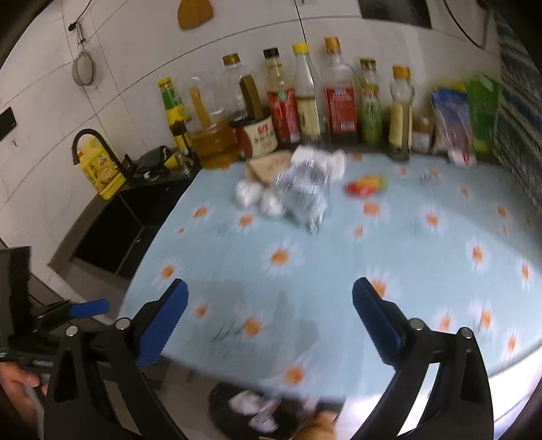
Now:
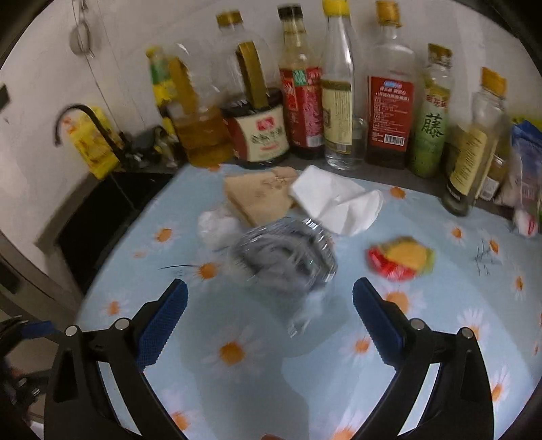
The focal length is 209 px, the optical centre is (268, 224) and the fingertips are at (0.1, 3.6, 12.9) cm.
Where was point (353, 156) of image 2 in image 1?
[323, 143]
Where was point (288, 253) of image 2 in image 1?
[304, 172]
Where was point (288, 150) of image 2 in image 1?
[277, 146]
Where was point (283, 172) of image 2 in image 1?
[282, 154]
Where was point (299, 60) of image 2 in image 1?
[279, 85]
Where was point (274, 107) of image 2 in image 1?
[267, 117]
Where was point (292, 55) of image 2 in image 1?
[274, 82]
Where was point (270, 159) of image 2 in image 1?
[268, 153]
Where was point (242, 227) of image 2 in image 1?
[263, 190]
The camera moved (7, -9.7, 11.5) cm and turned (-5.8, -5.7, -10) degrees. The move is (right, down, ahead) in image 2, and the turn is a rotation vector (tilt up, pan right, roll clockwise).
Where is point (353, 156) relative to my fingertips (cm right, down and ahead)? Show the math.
Match in image 1: (323, 143)
Lens distortion: too large to triangulate
Estimated depth ≈ 26.4 cm
Right of the camera ≈ 11.9 cm
Down from the camera ≈ -9.5 cm
Offset = (right, down, depth) - fingertips = (11.9, -9.5, 26.4) - (0.1, 3.6, 12.9) = (11.8, -13.1, 13.5) cm
Between the fingers? no
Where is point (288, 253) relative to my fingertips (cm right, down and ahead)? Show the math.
Match in image 1: (304, 172)
Lens distortion: small
With the camera's turn undone = (304, 172) rotated by (5.8, 5.7, 10) degrees = (338, 157)
Disparity in y = 157 - 253 = -96 px
Pixels from centre = 157 - 224 = -67 px
Depth = (focal length · move down - pixels from centre · move ahead) / disparity = (209 · (-9.7) - (-67) · 11.5) / (-96) = (-2027.3 - (-770.5)) / (-96) = -1256.8 / (-96) = 13.1 cm
Right of the camera = (x - centre x) · depth / focal length = (288 - 268) · 13.1 / 209 = 1.3 cm
Down from the camera = (y - centre y) · depth / focal length = (253 - 224) · 13.1 / 209 = 1.8 cm
Offset = (right, down, depth) - fingertips = (1.3, 1.8, 13.1) - (0.1, 3.6, 12.9) = (1.2, -1.8, 0.2) cm
Between the fingers? maybe
